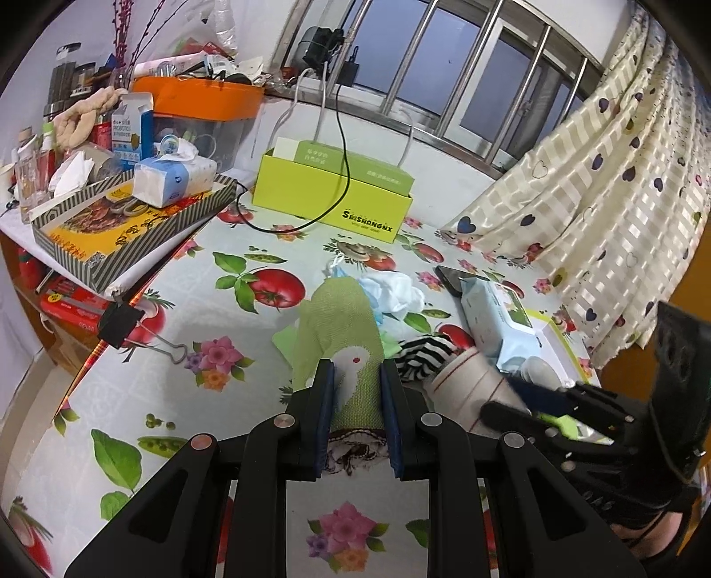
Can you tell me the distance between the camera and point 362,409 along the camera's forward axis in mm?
100

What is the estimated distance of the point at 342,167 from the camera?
413 millimetres

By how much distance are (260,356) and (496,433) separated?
0.200m

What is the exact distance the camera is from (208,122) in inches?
15.55

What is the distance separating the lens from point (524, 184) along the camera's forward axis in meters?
0.547

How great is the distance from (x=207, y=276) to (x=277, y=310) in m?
0.093

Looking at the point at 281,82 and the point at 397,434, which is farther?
the point at 281,82

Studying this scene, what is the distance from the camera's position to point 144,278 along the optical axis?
25.9 centimetres

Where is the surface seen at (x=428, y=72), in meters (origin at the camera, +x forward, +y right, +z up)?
(0.483, 0.184, 0.558)

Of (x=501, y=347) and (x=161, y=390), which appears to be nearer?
(x=161, y=390)

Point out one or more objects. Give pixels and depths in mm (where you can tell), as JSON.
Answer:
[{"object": "green oven mitt", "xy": [340, 329], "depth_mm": 142}, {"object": "lime green box", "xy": [332, 196], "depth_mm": 445}, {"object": "striped tray", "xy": [134, 227], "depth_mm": 288}, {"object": "curtain", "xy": [600, 200]}]

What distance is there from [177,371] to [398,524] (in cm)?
21.4

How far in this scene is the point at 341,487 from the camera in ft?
0.547

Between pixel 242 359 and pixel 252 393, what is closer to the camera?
pixel 252 393

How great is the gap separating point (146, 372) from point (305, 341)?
149 millimetres

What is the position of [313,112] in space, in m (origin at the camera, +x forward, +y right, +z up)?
(0.518, -0.093, 0.428)

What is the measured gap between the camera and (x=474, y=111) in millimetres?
544

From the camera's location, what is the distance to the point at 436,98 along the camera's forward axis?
0.535m
